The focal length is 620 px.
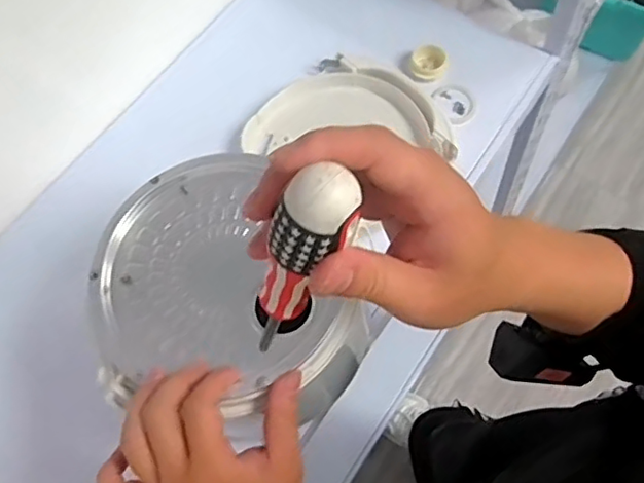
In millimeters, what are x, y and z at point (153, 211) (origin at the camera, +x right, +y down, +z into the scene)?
(-128, -24, 492)

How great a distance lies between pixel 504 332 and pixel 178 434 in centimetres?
21.1

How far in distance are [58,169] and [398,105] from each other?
432 mm

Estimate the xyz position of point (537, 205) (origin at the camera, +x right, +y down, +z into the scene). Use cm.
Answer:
(70.0, -11.9, 196.2)

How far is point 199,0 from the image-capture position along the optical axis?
0.80 meters

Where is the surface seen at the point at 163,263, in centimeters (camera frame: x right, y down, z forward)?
(-11.8, 1.5, 47.9)

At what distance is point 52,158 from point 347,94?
37.7 cm

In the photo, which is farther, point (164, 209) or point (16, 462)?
point (16, 462)

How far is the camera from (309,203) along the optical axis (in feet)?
0.79

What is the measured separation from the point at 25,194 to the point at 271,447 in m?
0.54

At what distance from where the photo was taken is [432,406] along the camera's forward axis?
4.751ft

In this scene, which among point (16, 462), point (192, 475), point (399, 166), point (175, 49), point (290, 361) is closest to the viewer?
point (399, 166)

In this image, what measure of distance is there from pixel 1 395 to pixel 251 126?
37.9 cm

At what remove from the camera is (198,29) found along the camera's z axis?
2.682 ft

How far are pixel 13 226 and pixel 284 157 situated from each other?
1.982 ft

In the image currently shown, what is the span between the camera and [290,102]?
719mm

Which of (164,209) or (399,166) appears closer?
(399,166)

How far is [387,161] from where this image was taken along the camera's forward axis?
250 mm

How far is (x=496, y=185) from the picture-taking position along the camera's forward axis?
960 millimetres

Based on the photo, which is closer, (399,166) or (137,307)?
(399,166)

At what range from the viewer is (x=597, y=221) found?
5.559 ft

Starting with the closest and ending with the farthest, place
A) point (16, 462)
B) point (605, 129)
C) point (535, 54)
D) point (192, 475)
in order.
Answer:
point (192, 475), point (16, 462), point (535, 54), point (605, 129)

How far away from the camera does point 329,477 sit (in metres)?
1.48
